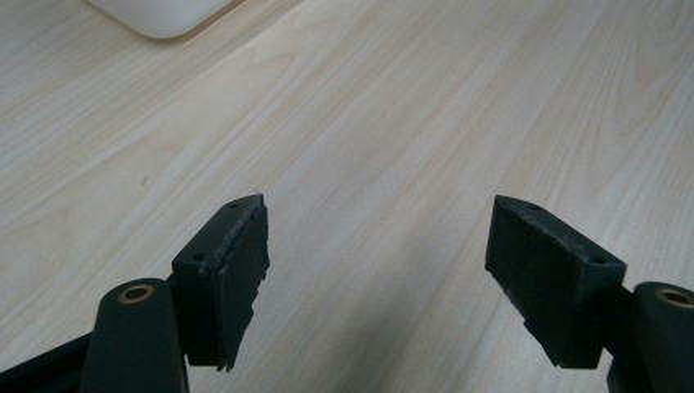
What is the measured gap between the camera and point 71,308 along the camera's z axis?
0.446 feet

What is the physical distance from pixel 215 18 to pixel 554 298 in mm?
228

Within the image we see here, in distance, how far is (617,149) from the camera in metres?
0.170

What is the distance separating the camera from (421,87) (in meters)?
0.189

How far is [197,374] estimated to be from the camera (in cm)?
11.0

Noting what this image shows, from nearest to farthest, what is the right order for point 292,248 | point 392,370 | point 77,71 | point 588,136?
point 392,370
point 292,248
point 588,136
point 77,71

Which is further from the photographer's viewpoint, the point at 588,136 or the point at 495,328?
the point at 588,136

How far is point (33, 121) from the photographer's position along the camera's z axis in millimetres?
178

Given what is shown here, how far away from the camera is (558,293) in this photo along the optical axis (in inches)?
2.87

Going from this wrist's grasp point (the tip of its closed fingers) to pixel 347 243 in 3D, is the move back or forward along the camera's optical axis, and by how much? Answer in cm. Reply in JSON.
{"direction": "forward", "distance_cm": 3.5}

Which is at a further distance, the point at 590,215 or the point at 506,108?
the point at 506,108

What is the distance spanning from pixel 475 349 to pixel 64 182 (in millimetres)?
190

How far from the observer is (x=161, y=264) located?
14.4cm

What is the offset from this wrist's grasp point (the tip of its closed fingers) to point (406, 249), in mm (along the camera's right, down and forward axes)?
(15, 14, 34)

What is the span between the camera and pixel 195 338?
0.069m

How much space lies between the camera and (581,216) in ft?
0.505

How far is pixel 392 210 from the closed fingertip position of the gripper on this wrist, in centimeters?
4.4

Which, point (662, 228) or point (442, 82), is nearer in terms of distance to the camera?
point (662, 228)

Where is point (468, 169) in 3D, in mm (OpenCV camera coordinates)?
(57, -13, 166)

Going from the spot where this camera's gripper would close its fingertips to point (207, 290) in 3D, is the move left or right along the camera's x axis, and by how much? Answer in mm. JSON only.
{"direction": "left", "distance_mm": 36}

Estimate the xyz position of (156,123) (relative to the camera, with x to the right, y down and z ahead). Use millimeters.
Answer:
(-96, -37, 178)

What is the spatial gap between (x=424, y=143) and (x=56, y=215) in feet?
0.556

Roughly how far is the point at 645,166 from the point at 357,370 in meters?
0.161

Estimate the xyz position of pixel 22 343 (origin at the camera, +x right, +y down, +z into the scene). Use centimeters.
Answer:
(-12.0, 5.4, 13.0)

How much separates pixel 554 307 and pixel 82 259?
0.552 ft

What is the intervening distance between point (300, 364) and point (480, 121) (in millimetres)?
139

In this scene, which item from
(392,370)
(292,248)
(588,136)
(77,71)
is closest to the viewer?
(392,370)
